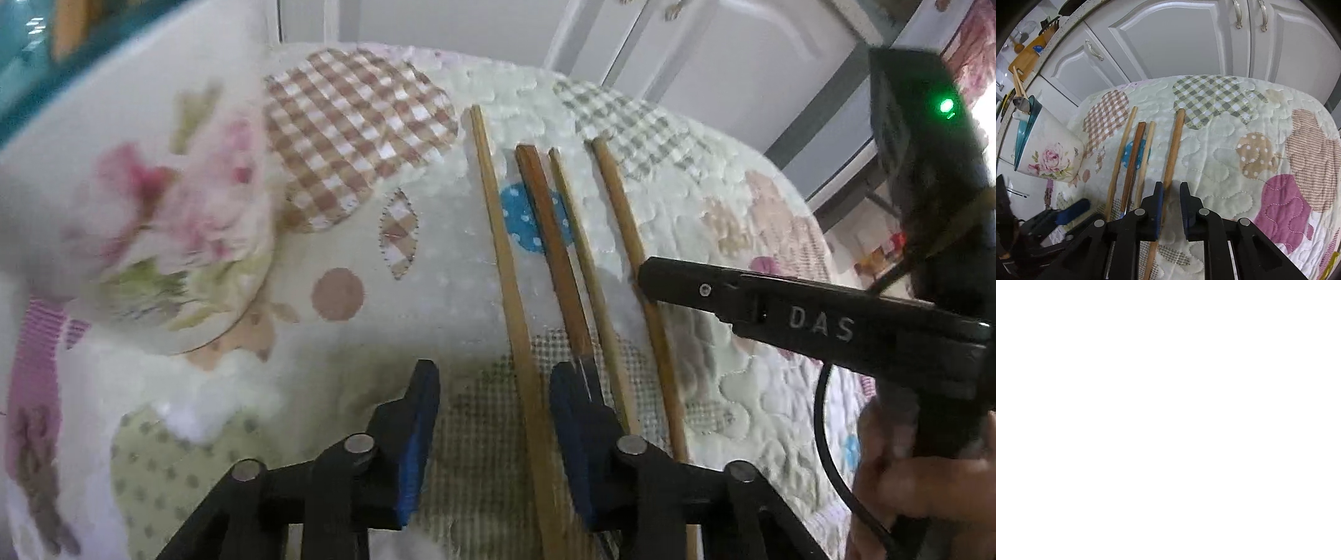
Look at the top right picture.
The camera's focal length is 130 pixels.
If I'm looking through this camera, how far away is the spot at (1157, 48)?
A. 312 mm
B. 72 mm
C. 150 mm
A. 312 mm
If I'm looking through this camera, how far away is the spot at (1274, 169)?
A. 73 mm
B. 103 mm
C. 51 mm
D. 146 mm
B. 103 mm
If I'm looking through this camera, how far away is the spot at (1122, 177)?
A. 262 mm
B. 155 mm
B. 155 mm
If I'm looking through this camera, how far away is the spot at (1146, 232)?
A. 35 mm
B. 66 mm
B. 66 mm
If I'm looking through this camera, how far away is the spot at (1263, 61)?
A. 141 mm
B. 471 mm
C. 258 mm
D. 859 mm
C. 258 mm
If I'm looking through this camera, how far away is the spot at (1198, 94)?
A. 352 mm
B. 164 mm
B. 164 mm
